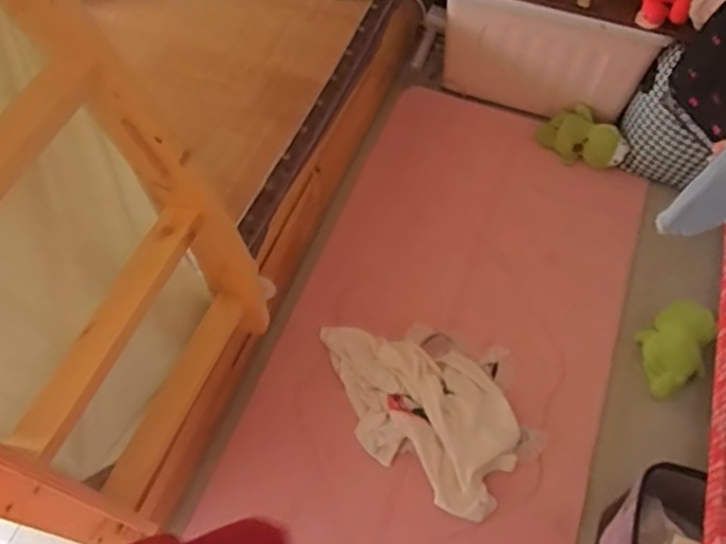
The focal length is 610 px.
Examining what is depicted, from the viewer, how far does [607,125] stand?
5.593 ft

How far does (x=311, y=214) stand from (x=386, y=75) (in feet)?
1.874

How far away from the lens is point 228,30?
1.584m

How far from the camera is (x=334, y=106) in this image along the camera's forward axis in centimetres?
148.4

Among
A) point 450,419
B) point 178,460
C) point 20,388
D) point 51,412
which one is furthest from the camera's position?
point 450,419

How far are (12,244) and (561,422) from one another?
115.6cm

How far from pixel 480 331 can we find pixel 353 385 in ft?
1.135

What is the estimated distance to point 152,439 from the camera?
1.004 m

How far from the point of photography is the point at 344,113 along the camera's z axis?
5.139 ft

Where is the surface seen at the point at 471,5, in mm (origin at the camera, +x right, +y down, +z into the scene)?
(289, -713, 1643)

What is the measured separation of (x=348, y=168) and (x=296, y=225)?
1.143ft

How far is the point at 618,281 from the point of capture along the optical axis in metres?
1.562

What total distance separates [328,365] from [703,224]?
84.0 centimetres

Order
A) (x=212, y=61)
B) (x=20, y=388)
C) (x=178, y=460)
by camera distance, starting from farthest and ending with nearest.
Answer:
(x=212, y=61) → (x=178, y=460) → (x=20, y=388)

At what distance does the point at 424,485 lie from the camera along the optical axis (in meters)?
1.311

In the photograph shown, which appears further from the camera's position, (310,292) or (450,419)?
(310,292)

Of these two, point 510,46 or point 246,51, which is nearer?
point 246,51

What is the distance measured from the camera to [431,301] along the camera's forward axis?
1.553 metres

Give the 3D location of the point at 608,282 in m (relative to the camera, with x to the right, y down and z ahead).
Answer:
(0.625, 0.028, 1.562)

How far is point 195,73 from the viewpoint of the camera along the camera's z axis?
144.0cm

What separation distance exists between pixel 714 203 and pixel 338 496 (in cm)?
91.6

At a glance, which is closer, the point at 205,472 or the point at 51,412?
the point at 51,412

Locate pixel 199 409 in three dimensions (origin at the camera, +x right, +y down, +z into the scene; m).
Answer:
(-0.337, 0.284, 1.233)
